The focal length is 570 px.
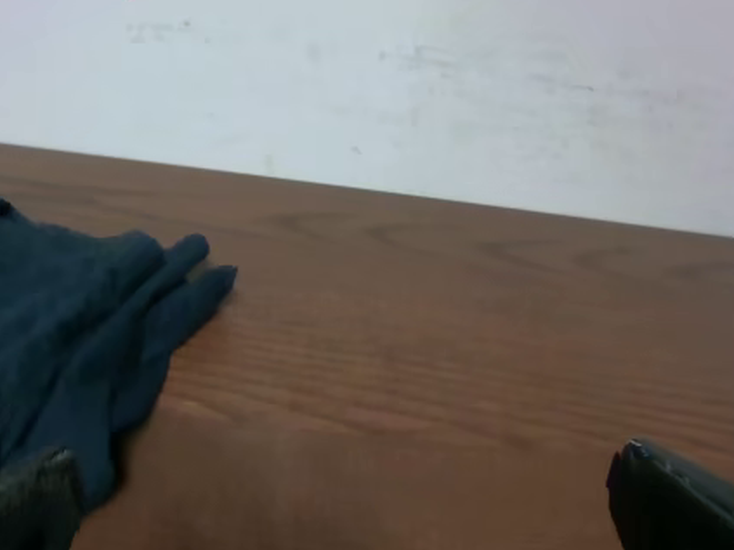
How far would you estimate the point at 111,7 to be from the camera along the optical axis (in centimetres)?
50.7

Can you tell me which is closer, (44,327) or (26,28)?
(44,327)

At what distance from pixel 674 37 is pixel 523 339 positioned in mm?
340

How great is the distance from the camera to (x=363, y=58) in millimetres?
535

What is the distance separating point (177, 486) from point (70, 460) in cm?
19.7

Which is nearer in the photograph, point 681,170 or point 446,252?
point 446,252

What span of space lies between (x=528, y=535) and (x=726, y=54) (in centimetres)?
50.3

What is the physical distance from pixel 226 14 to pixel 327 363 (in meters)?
0.347

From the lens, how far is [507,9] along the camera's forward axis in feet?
1.698

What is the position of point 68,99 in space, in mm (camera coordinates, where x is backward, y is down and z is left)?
(-549, -175, 299)

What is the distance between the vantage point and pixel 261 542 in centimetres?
25.4

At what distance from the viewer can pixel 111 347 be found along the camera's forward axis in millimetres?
304

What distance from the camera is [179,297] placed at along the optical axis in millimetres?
358

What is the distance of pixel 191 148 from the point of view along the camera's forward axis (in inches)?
22.70

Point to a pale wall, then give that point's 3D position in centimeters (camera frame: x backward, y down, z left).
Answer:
(483, 65), at (-54.2, -20.1, -11.0)

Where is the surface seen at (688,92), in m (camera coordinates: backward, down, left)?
(-0.561, -0.179, -0.315)

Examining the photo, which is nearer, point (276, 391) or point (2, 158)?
point (276, 391)

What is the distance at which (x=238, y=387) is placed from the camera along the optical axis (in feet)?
1.095
